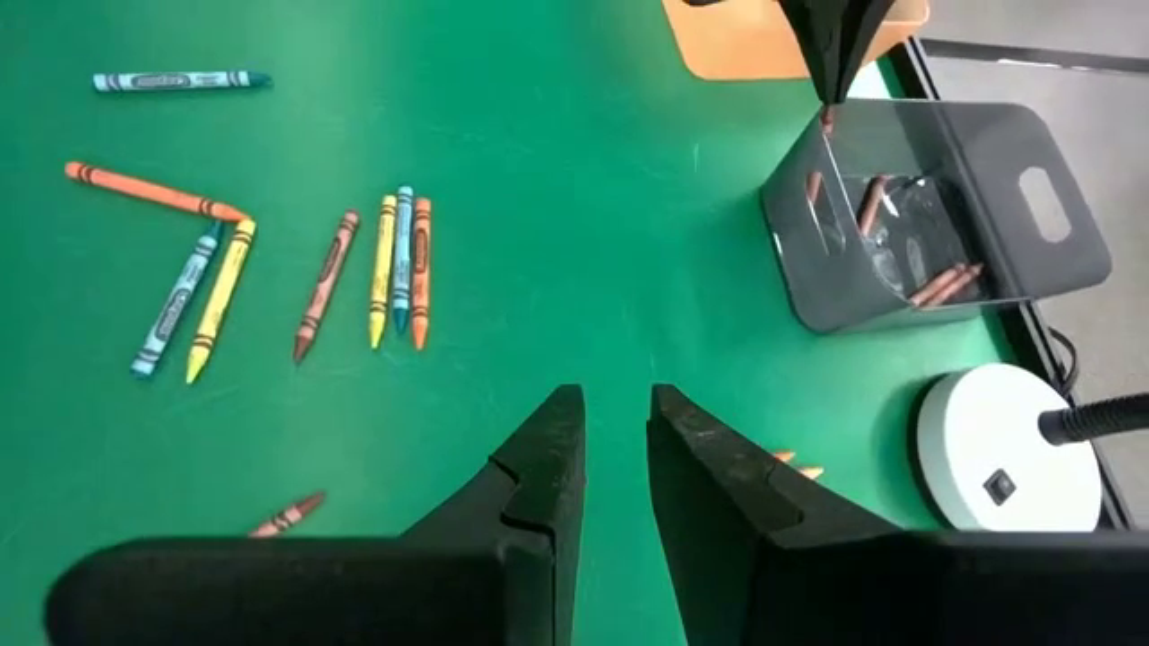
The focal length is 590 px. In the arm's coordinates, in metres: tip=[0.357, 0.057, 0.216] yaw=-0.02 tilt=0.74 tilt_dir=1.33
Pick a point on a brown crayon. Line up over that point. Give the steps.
Brown crayon: at (345, 232)
Spot straight below the gripper: (512, 495)
Offset right in the image ≈ -0.102 m
Offset up in the image ≈ 0.141 m
Image right, in the arm's axes = (cos(yaw), sin(yaw)) = (cos(-0.02), sin(-0.02)) = (1.000, -0.020)
Image up, in the arm's axes = (-sin(yaw), cos(yaw)) = (0.020, 1.000)
Move = offset right × image right + offset up × image up = -0.102 × (1.000, -0.020) + 0.141 × (0.020, 1.000) = (-0.099, 0.143) m
Target = tip + move = (0.357, 0.057) + (-0.099, 0.143) = (0.258, 0.200) m
Length of the move = √((-0.099)² + 0.143²) = 0.174 m
Lined up before the move (within 0.02 m)? 0.174 ≥ 0.02, so no
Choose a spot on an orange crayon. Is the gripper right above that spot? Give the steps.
Orange crayon: at (85, 173)
Spot straight below the gripper: (512, 495)
Offset right in the image ≈ -0.235 m
Offset up in the image ≈ 0.157 m
Image right, in the arm's axes = (cos(yaw), sin(yaw)) = (cos(-0.02), sin(-0.02)) = (1.000, -0.020)
Image up, in the arm's axes = (-sin(yaw), cos(yaw)) = (0.020, 1.000)
Move = offset right × image right + offset up × image up = -0.235 × (1.000, -0.020) + 0.157 × (0.020, 1.000) = (-0.232, 0.162) m
Target = tip + move = (0.357, 0.057) + (-0.232, 0.162) = (0.125, 0.219) m
Length of the move = √((-0.232)² + 0.162²) = 0.283 m
Lined up (within 0.02 m)? 0.283 ≥ 0.02, so no
